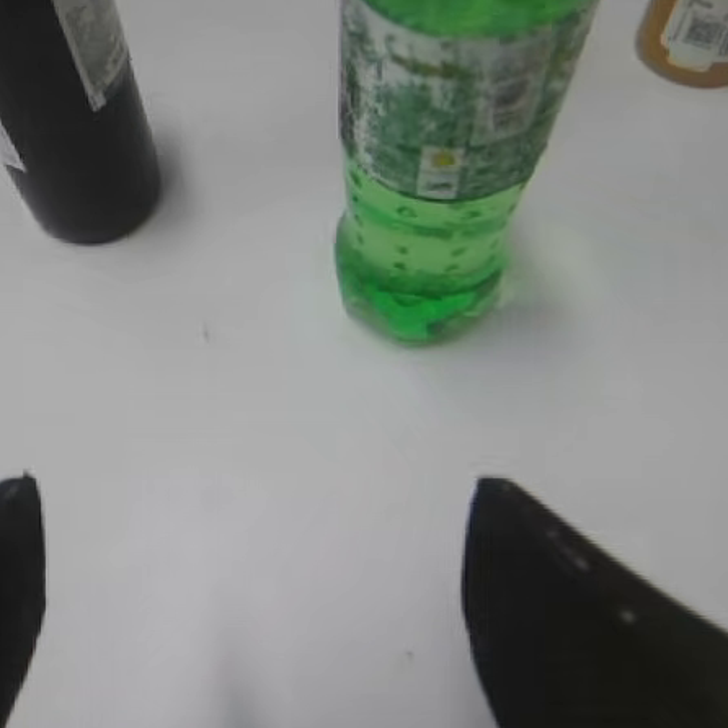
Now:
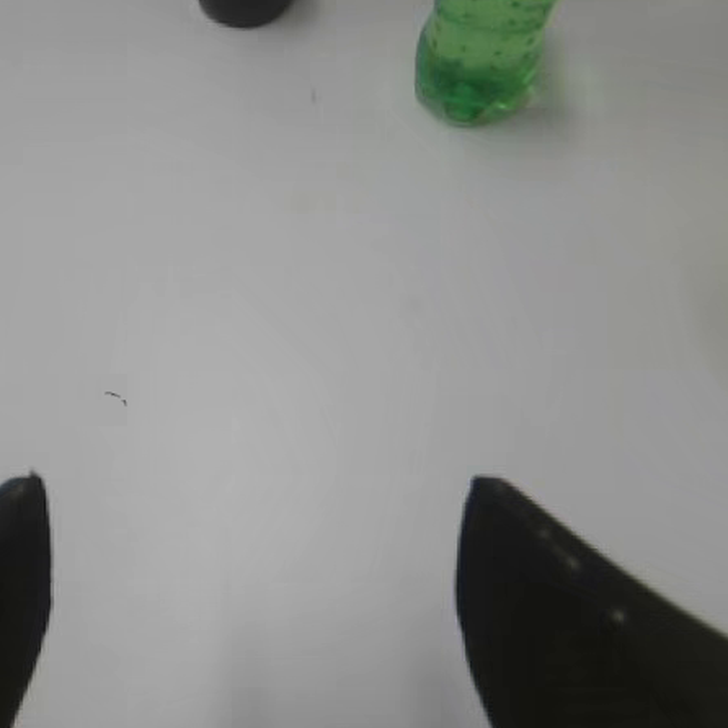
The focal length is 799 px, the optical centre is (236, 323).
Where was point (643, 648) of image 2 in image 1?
on the gripper
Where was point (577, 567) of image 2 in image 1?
on the gripper
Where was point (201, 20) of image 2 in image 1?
[40, 235]
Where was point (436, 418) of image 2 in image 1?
out of view
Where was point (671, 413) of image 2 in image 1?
out of view
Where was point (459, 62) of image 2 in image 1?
[398, 277]
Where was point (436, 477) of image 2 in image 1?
out of view
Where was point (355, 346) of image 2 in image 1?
out of view
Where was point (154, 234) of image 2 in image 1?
out of view
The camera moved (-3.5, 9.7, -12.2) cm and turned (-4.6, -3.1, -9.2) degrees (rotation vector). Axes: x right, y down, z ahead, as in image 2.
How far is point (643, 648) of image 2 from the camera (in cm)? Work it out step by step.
In image 1: it moves with the camera, so can't triangulate
Estimated depth ~ 7.6 cm
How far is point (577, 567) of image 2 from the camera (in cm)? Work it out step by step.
In image 1: it moves with the camera, so can't triangulate
Estimated depth ~ 9.2 cm
